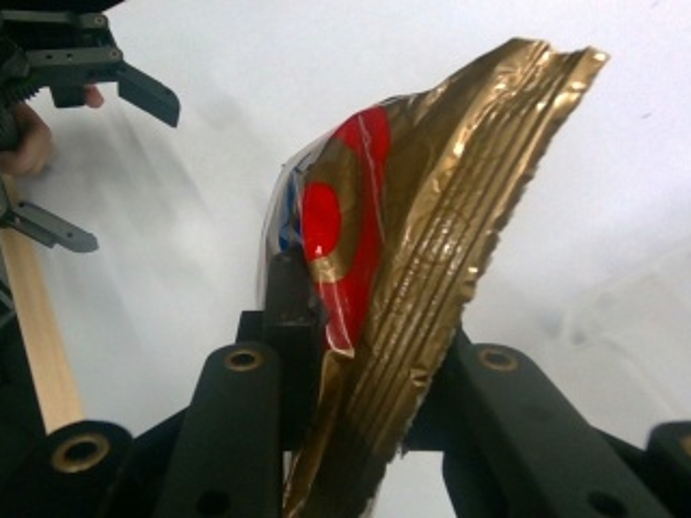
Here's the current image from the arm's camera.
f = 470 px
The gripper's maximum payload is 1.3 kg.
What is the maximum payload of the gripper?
The gripper's maximum payload is 1.3 kg.
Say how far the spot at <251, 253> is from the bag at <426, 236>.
22.5 centimetres.
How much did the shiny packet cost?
Can't tell from the photo.
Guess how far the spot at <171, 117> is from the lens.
26.6 centimetres.
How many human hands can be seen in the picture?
One hand.
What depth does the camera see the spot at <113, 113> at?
34.4 centimetres.
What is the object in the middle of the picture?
It is a shiny gold packet with red markings and a crimped edge.
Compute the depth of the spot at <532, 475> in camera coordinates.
5.3 centimetres.
